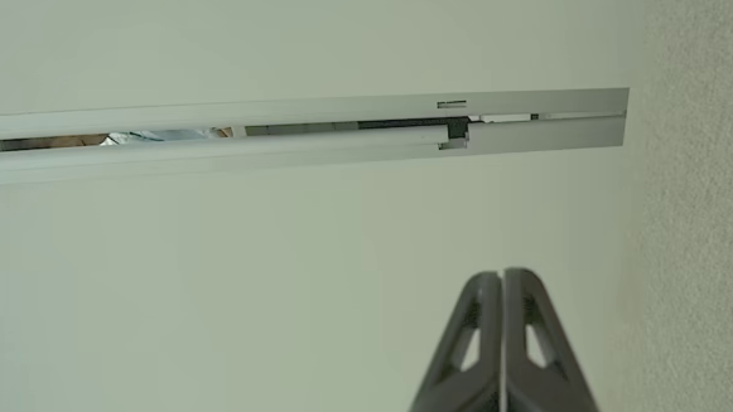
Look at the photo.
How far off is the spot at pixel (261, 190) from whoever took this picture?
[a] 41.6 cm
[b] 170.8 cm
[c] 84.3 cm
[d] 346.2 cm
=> c
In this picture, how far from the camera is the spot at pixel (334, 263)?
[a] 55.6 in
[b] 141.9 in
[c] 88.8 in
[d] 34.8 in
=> d
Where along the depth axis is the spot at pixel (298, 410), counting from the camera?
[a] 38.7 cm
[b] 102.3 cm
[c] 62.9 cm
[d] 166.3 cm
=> b
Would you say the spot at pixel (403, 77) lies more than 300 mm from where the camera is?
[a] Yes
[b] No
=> a
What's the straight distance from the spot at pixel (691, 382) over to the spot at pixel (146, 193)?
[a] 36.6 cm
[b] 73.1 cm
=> b
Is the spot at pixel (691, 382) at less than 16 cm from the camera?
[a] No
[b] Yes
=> a
